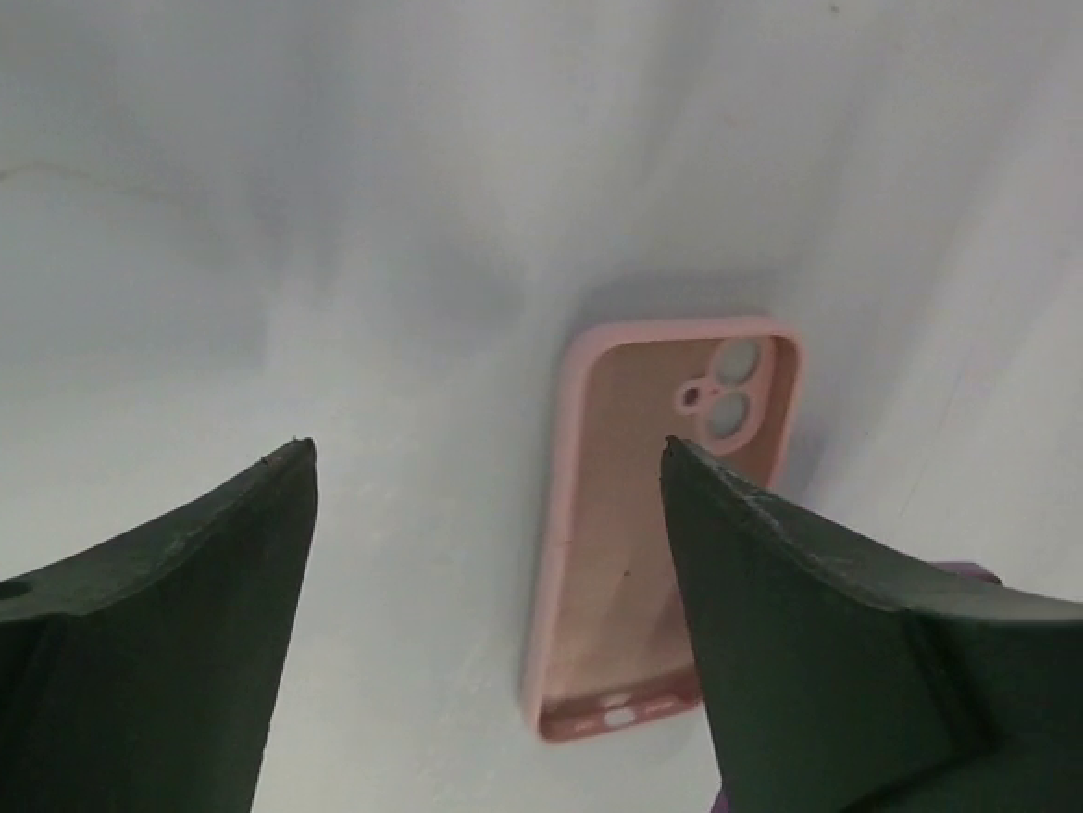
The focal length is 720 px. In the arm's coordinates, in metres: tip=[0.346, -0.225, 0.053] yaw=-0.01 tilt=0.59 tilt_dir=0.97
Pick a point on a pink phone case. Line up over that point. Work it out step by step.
Pink phone case: pixel (641, 382)
Going straight down, the gripper lands at: (432, 382)
Error right in the picture ≈ 0.058 m
Error up in the picture ≈ -0.006 m
Picture right, in the arm's axes = (cos(yaw), sin(yaw)) = (cos(-0.01), sin(-0.01)) = (1.000, -0.010)
Picture up, in the arm's axes = (-sin(yaw), cos(yaw)) = (0.010, 1.000)
Move = error right × picture right + error up × picture up = 0.058 × (1.000, -0.010) + (-0.006) × (0.010, 1.000) = (0.058, -0.007) m
Target = tip + move = (0.346, -0.225) + (0.058, -0.007) = (0.404, -0.232) m
Distance to move = √(0.058² + (-0.007)²) = 0.058 m
Lined up already (within 0.02 m)? 0.058 ≥ 0.02, so no
